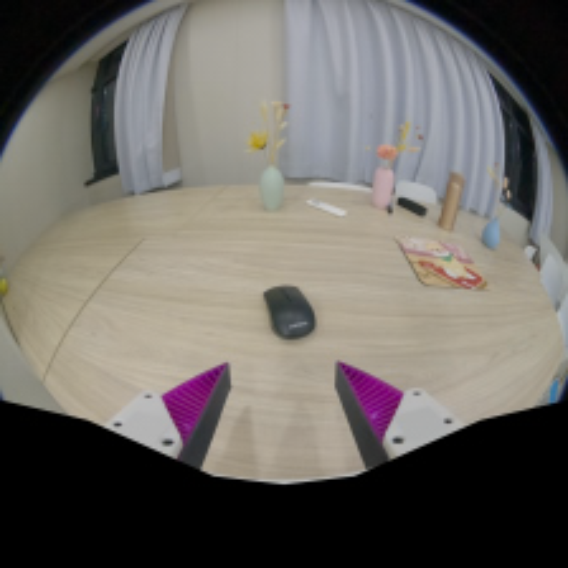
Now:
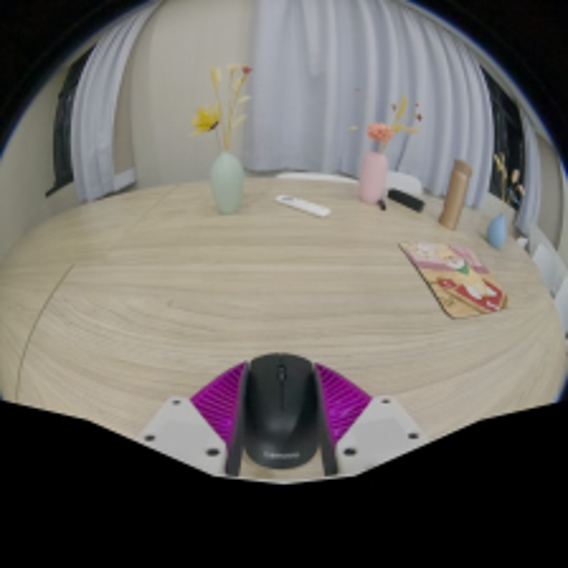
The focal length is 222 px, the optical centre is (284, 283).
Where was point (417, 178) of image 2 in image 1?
[432, 188]
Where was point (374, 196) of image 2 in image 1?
[382, 203]
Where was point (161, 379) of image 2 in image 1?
[232, 297]
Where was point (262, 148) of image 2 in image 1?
[296, 158]
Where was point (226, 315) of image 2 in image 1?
[274, 268]
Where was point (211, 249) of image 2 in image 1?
[262, 233]
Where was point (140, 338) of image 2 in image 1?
[217, 278]
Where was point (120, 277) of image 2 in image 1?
[194, 246]
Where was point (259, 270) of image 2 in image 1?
[294, 246]
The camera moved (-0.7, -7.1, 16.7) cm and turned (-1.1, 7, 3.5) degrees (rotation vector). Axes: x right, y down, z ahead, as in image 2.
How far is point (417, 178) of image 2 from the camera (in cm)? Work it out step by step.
Same point in image 1: (432, 188)
Lens distortion: too large to triangulate
Depth by eye: about 103.0 cm
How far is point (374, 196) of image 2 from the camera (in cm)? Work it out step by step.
Same point in image 1: (382, 203)
Lens distortion: too large to triangulate
Depth by eye: about 53.8 cm
